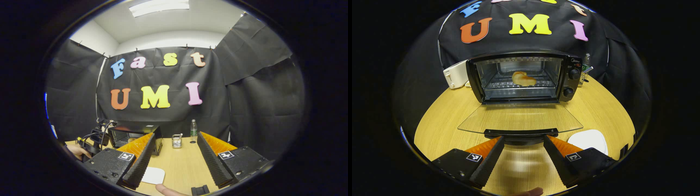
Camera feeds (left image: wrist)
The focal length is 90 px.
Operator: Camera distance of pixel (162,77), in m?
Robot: Around 1.068 m
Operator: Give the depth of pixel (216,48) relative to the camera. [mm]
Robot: Around 1040 mm
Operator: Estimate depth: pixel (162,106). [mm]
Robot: Around 997 mm
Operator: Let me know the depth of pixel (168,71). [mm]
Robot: Around 1080 mm
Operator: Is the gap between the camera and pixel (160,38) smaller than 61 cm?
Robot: No
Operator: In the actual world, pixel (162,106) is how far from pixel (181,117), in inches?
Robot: Around 10.2 in
